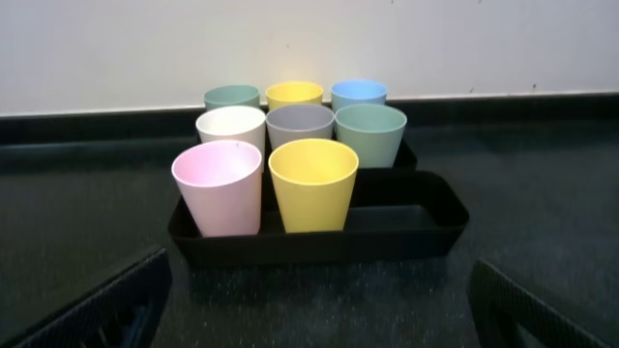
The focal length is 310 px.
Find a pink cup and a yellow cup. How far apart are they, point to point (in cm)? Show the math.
Pink cup: at (216, 168), depth ≈ 29.7 cm
Yellow cup: at (312, 163), depth ≈ 30.0 cm
Difference across the image ≈ 9.2 cm
Depth difference = 30.0 − 29.7 = 0.3 cm
Total distance = √(difference across the image² + depth difference²) = √(9.2² + 0.3²) = 9.2 cm
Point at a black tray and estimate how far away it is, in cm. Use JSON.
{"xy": [407, 218], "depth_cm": 33.6}
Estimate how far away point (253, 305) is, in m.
0.254
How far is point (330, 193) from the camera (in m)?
0.248
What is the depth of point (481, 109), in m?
0.519
